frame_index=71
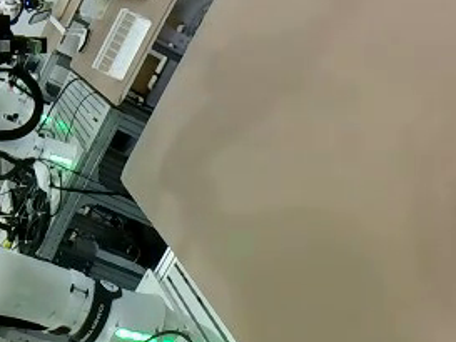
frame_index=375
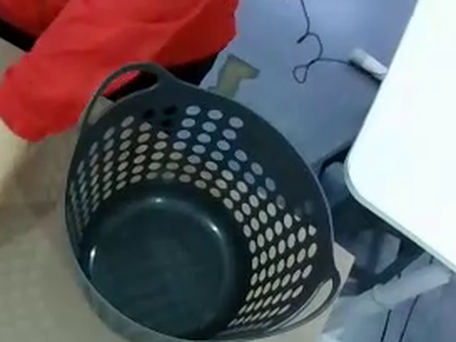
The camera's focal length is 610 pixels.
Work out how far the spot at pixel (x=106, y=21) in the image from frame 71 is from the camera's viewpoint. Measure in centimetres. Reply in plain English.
253.8 cm.
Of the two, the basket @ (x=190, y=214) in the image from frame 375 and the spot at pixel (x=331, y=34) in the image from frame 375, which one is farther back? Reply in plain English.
The more distant is the spot at pixel (x=331, y=34) in the image from frame 375.
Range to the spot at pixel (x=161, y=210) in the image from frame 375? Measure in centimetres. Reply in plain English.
72.6 cm, roughly.
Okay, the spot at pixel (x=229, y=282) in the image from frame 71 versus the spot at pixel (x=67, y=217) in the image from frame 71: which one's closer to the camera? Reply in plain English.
The spot at pixel (x=229, y=282) in the image from frame 71.
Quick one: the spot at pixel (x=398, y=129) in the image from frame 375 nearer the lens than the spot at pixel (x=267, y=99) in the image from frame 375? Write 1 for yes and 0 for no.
1
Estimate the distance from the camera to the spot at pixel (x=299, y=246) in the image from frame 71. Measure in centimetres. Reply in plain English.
That's 64.4 cm.
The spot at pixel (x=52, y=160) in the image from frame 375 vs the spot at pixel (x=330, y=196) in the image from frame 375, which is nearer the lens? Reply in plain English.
That would be the spot at pixel (x=52, y=160) in the image from frame 375.
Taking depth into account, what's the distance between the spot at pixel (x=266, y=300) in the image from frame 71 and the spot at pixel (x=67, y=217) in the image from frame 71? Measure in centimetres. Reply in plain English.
Just about 162.5 cm.
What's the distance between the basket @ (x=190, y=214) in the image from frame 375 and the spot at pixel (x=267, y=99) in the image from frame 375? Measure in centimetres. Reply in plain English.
roughly 129.6 cm
